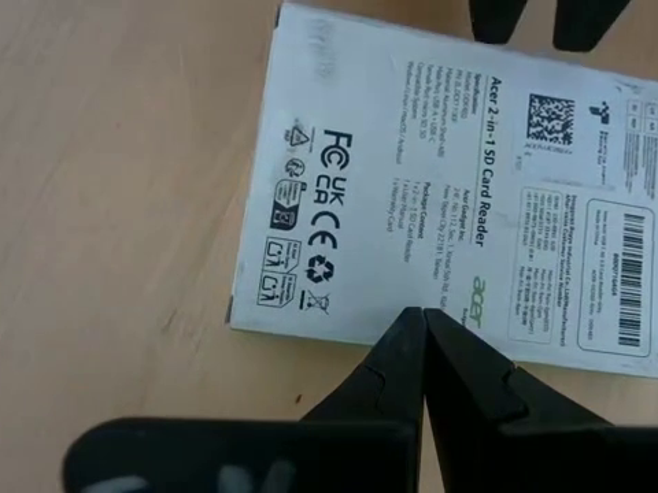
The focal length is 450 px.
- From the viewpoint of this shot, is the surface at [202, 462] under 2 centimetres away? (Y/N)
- N
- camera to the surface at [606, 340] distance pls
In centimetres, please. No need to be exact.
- 11 centimetres
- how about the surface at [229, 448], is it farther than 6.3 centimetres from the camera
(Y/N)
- N
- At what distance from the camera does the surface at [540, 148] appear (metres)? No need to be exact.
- 0.12 metres
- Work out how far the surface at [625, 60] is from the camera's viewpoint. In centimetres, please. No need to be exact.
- 15 centimetres
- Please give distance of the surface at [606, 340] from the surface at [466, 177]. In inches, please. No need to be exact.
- 2 inches
